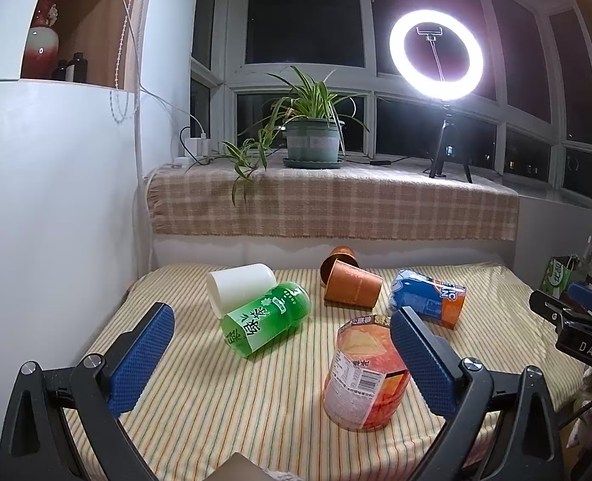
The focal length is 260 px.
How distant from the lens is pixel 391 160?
1162 mm

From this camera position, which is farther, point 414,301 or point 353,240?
point 353,240

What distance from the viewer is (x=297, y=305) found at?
345 mm

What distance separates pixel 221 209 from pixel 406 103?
1.15 metres

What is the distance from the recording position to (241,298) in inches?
14.28

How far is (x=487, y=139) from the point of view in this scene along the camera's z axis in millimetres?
1186

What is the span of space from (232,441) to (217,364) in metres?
0.11

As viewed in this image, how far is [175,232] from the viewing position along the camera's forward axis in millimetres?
541

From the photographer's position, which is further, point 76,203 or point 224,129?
point 224,129

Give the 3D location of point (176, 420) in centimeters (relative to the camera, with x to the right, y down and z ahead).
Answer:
(-12.2, 19.1, 20.6)

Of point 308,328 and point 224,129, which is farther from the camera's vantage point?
point 224,129

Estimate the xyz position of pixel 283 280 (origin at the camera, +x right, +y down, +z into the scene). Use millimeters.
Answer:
(-23, 78, 505)

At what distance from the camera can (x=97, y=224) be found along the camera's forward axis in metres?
0.37

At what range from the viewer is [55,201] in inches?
10.14

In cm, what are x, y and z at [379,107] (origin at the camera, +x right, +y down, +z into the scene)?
(42.7, -65.5, 113.6)

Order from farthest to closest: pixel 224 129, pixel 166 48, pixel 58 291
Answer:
pixel 224 129, pixel 166 48, pixel 58 291

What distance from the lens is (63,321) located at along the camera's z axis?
10.51 inches

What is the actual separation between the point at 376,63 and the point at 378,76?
0.08m

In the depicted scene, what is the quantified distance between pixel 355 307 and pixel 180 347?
281 mm

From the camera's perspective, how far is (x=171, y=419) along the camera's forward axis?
205mm

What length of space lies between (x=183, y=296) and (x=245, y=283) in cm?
14.3

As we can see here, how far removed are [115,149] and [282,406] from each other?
1.687 feet

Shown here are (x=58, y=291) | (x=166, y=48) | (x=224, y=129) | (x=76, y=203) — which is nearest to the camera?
(x=58, y=291)
